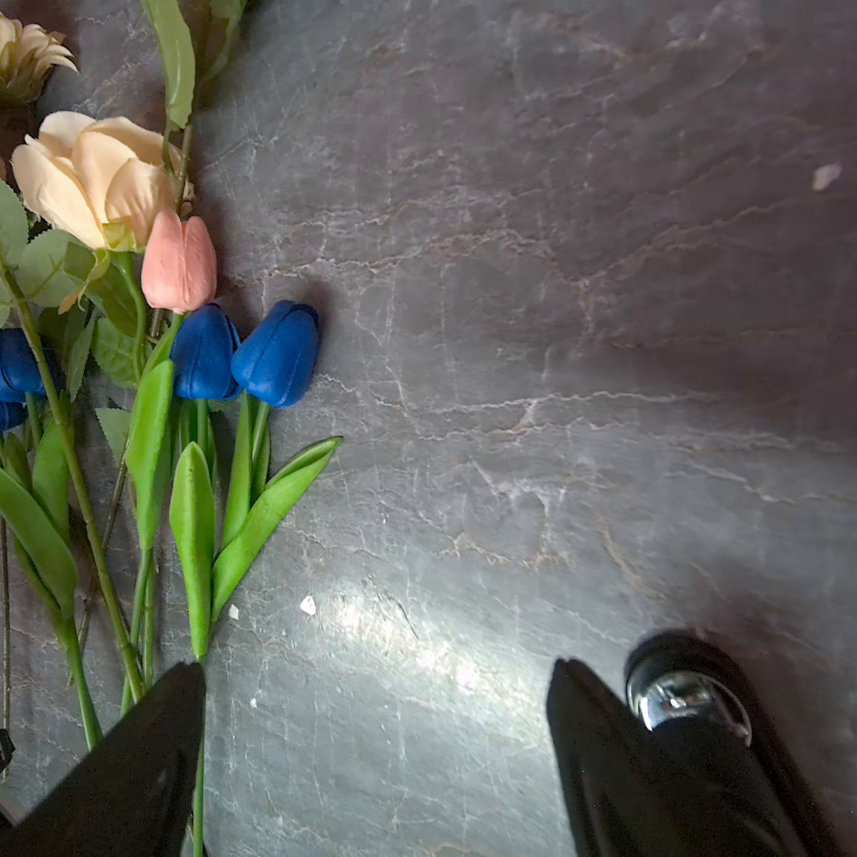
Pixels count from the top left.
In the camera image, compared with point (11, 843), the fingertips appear higher.
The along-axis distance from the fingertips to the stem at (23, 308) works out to 0.211 meters.
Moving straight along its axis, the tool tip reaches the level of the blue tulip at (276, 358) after 0.129 meters.
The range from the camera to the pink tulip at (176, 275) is 0.226 meters.
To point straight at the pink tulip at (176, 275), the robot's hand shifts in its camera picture up.
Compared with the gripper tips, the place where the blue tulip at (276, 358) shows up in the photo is higher.
